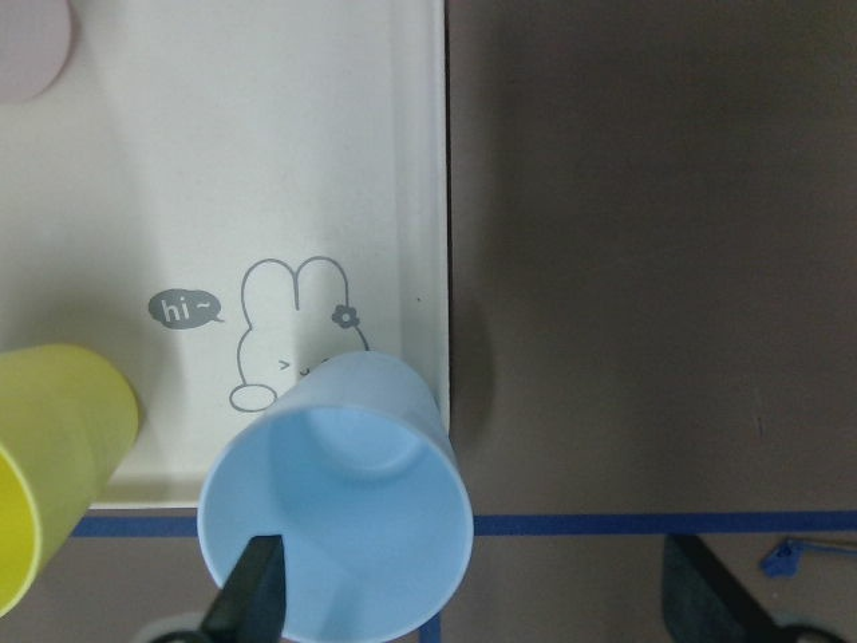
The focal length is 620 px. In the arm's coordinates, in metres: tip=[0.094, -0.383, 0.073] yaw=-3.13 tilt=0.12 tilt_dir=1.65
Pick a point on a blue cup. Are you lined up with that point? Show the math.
Blue cup: pixel (340, 516)
Going straight down, the gripper lands at: (475, 514)
Gap right in the picture ≈ -0.047 m
Gap up in the picture ≈ -0.030 m
Picture right, in the arm's axes = (cos(yaw), sin(yaw)) = (cos(-3.13), sin(-3.13)) = (-1.000, -0.012)
Picture up, in the arm's axes = (-sin(yaw), cos(yaw)) = (0.012, -1.000)
Move = gap right * picture right + gap up * picture up = -0.047 * (-1.000, -0.012) + (-0.030) * (0.012, -1.000) = (0.047, 0.031) m
New position = tip + move = (0.094, -0.383) + (0.047, 0.031) = (0.141, -0.352) m
Length of the move = sqrt(0.047^2 + 0.031^2) = 0.056 m
Lined up (within 0.02 m)? 0.056 >= 0.02, so no
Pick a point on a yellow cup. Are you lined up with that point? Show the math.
Yellow cup: pixel (55, 457)
Going straight down, the gripper lands at: (475, 514)
Gap right in the picture ≈ -0.125 m
Gap up in the picture ≈ 0.013 m
Picture right, in the arm's axes = (cos(yaw), sin(yaw)) = (cos(-3.13), sin(-3.13)) = (-1.000, -0.012)
Picture up, in the arm's axes = (-sin(yaw), cos(yaw)) = (0.012, -1.000)
Move = gap right * picture right + gap up * picture up = -0.125 * (-1.000, -0.012) + 0.013 * (0.012, -1.000) = (0.125, -0.011) m
New position = tip + move = (0.094, -0.383) + (0.125, -0.011) = (0.219, -0.394) m
Length of the move = sqrt(0.125^2 + (-0.011)^2) = 0.125 m
Lined up (within 0.02 m)? 0.125 >= 0.02, so no
